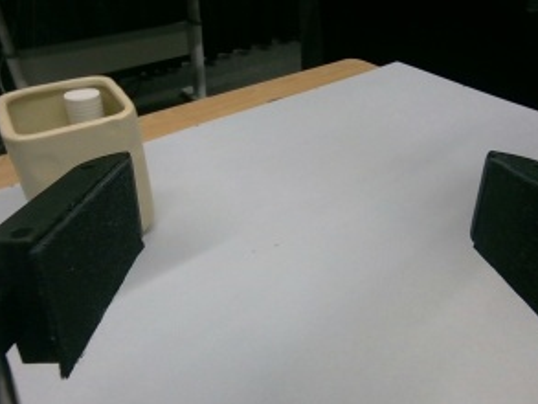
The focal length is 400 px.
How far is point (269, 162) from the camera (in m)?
0.428
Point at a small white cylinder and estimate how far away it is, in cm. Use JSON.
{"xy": [83, 105], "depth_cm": 29.5}
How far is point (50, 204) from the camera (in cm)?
7.3
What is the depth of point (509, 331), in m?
0.267
